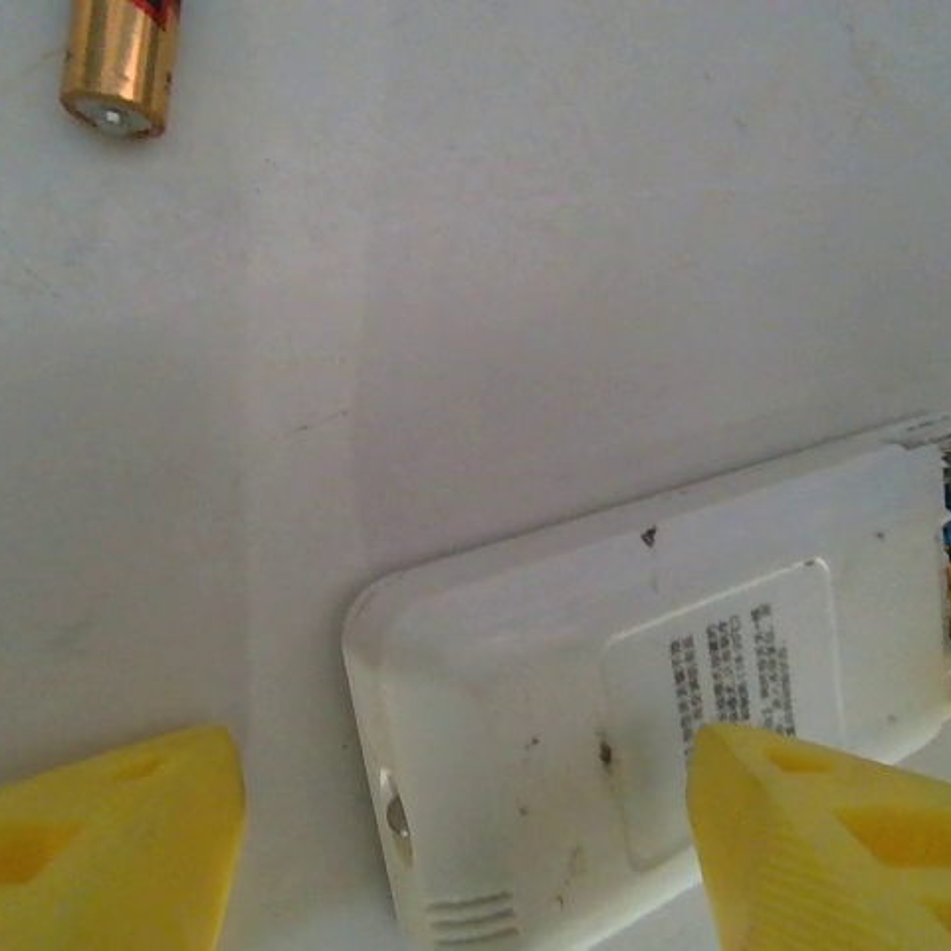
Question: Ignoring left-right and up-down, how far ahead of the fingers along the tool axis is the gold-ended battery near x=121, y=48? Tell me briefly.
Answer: Estimated 1.8 centimeters.

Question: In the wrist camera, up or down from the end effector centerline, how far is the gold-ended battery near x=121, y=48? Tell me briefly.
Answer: Nudge it 7.7 centimeters up.

